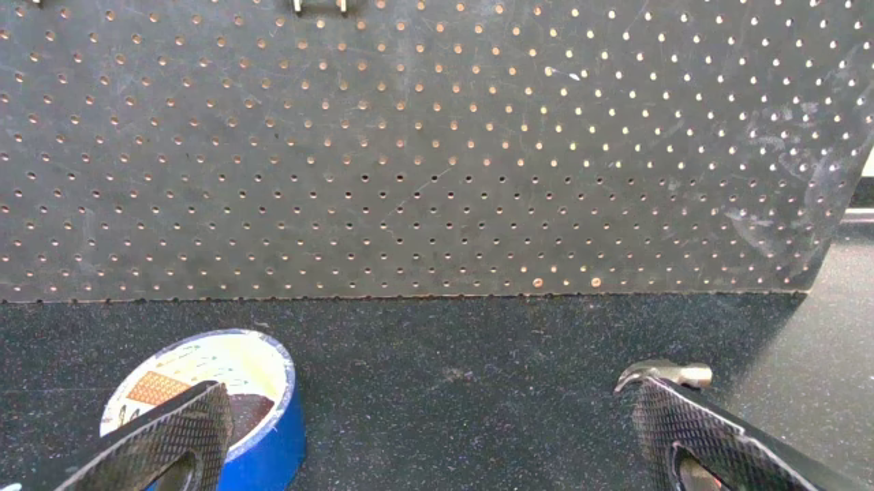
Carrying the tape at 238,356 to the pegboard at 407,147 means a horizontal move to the right in the frame.
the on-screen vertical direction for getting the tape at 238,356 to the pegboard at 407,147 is up
